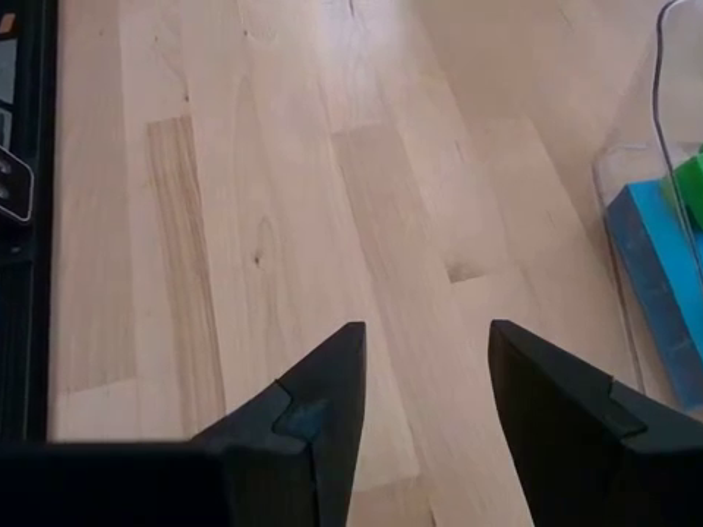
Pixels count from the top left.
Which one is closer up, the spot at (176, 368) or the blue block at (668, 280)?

The blue block at (668, 280) is closer to the camera.

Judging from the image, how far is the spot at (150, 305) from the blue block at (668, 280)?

Roughly 29.6 centimetres in a straight line.

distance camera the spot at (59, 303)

The spot at (59, 303) sits about 30.1 centimetres away.

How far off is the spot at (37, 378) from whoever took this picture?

Estimated at 28.1 centimetres.

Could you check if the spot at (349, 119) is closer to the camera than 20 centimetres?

No.

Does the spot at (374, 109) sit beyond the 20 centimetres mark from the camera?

Yes.

